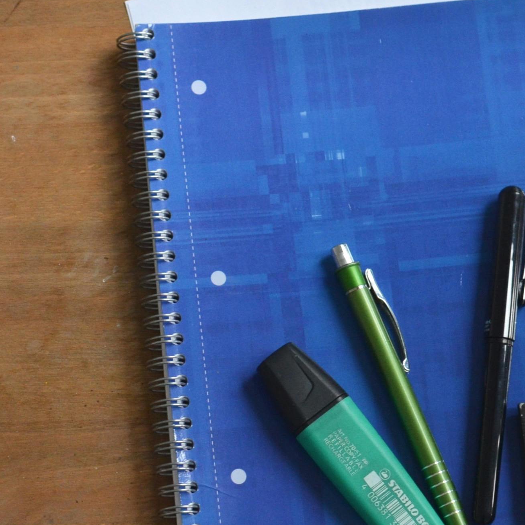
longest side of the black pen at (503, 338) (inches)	5.2
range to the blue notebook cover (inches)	17.1
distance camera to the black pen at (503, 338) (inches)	16.5
